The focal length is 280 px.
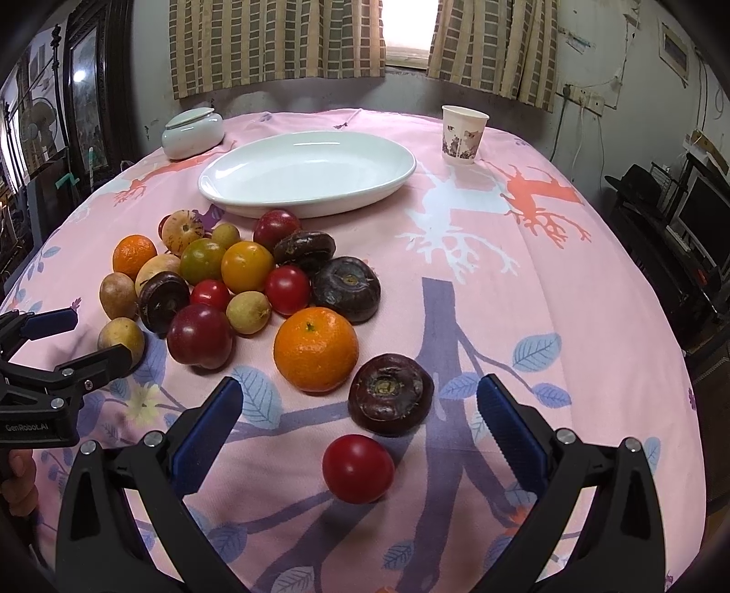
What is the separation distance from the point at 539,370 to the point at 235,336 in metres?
0.197

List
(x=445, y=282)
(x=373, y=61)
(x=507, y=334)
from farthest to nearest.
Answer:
(x=373, y=61), (x=445, y=282), (x=507, y=334)

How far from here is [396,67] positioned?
769 millimetres

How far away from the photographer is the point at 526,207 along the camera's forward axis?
10.90 inches

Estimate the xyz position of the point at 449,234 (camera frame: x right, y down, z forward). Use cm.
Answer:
(8.1, -5.8, 24.3)

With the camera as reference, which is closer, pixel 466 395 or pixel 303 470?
pixel 303 470

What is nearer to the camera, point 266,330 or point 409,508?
point 409,508

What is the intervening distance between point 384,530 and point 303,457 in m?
0.054

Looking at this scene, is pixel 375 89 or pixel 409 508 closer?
pixel 409 508

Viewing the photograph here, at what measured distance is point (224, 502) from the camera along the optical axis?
0.322ft

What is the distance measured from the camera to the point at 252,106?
36.34 inches

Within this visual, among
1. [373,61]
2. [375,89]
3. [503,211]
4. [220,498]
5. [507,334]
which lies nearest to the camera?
[220,498]

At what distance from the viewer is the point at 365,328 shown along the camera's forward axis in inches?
6.91

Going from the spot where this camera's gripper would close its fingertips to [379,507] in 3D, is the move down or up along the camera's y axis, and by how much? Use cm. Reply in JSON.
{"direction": "down", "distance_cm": 6.1}

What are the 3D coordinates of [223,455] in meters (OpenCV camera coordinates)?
(-0.071, 0.082, 0.116)

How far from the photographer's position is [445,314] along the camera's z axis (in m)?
0.183

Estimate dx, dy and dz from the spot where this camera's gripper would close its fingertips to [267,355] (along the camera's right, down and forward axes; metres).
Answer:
(-0.057, -0.002, 0.030)

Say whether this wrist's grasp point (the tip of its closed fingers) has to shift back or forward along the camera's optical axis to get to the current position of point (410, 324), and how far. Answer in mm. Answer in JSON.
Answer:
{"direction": "forward", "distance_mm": 48}

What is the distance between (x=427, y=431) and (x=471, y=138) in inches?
15.17

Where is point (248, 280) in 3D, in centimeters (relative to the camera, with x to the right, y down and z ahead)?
(-7.3, -1.1, 17.2)

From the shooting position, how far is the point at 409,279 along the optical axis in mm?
204

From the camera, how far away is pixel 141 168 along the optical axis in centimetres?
40.2

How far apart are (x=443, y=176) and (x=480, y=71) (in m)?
0.690

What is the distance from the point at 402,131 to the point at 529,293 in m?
0.403

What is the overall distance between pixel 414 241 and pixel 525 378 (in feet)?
0.468

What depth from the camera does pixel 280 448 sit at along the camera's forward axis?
123mm

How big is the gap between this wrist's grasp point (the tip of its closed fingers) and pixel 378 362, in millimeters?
12
